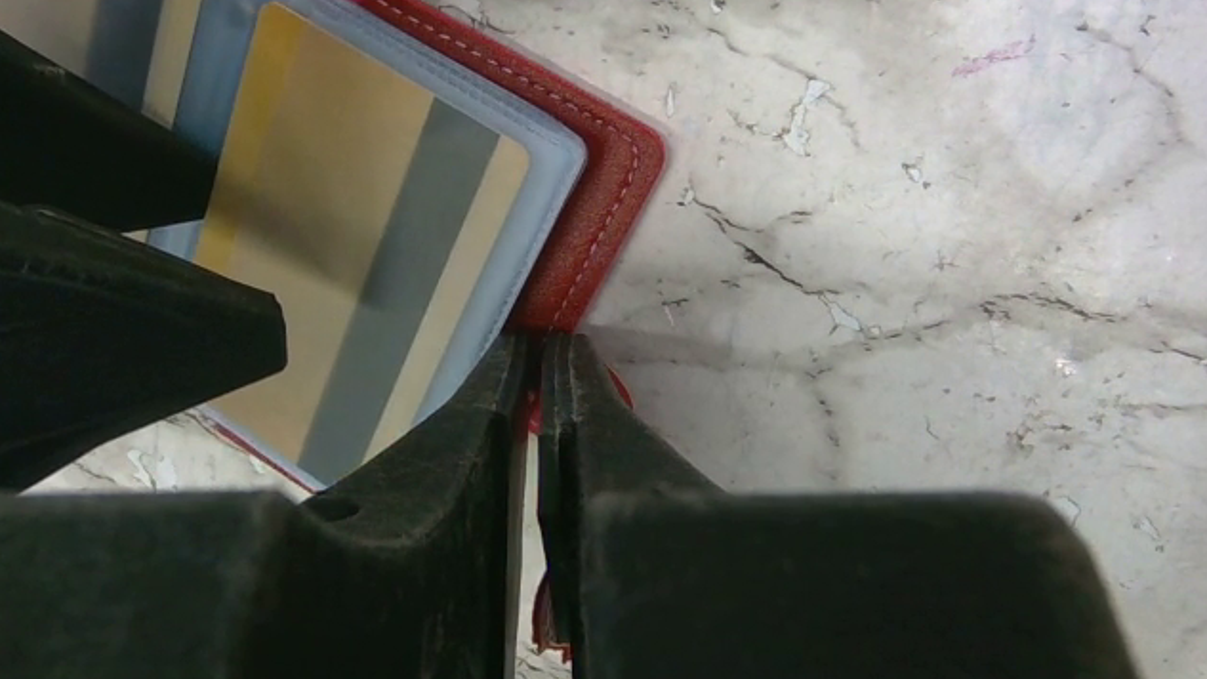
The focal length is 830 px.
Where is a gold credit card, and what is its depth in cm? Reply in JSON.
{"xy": [368, 184], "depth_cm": 14.4}
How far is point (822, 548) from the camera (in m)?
0.032
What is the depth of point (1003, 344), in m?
0.131
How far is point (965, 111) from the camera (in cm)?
12.2
